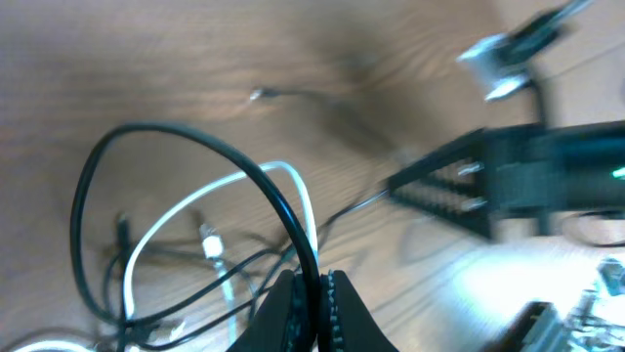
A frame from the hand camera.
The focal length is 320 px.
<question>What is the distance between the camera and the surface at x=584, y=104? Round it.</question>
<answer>66 cm.</answer>
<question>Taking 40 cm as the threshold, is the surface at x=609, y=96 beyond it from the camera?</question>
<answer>Yes.</answer>
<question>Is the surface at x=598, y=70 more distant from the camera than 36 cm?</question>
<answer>Yes.</answer>
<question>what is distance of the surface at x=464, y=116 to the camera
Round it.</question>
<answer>53 cm.</answer>
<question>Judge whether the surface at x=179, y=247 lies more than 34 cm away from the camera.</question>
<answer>No.</answer>
